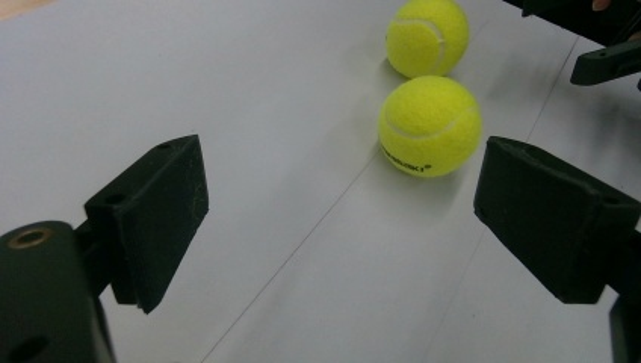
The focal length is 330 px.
Tell me how wide the tennis ball at x=430, y=127 is.
Options: 6.3cm | 12.0cm | 3.3cm | 23.1cm
6.3cm
What's the depth of the tennis ball at x=430, y=127 in this frame?
Options: 9.2cm | 19.4cm
19.4cm
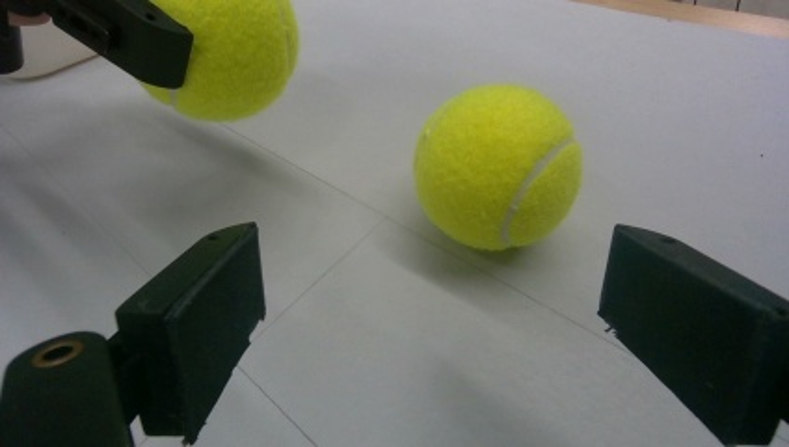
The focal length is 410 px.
What's the depth of the tennis ball at x=497, y=161 in this frame?
Options: 13.7cm | 28.7cm | 60.3cm
13.7cm
